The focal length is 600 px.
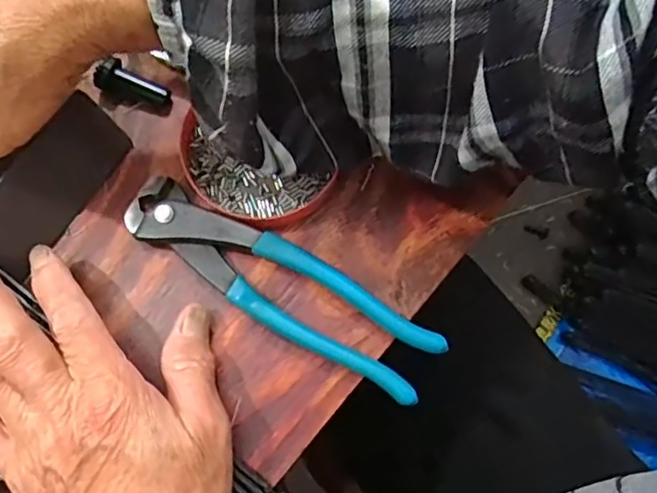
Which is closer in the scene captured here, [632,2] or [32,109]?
[632,2]

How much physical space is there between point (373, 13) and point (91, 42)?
10.0 cm

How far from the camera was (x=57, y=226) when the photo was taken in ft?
0.991

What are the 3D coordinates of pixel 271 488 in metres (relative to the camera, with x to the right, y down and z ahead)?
(-0.027, 0.114, 0.275)

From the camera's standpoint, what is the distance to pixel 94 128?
0.310 metres

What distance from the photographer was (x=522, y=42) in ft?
0.658

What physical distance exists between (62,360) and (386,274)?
0.514 ft

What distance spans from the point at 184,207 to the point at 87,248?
56 millimetres

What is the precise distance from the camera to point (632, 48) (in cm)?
18.3

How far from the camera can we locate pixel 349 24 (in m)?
0.213

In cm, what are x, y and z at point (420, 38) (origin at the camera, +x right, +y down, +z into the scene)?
(3.1, -7.0, 21.3)

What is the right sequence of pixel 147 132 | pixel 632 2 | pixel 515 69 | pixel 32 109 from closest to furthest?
1. pixel 632 2
2. pixel 515 69
3. pixel 32 109
4. pixel 147 132

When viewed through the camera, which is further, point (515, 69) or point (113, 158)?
point (113, 158)

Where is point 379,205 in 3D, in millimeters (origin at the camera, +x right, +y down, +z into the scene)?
(26, -20, 316)

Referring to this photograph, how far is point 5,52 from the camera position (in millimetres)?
208

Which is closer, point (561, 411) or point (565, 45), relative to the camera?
point (565, 45)

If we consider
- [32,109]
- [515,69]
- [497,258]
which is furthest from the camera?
[497,258]

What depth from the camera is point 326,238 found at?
309 mm

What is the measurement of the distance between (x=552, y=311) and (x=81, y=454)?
3.275ft

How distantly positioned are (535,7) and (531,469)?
0.344m

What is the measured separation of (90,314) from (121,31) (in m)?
0.118

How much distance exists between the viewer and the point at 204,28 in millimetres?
198

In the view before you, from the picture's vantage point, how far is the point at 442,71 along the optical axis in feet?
0.724
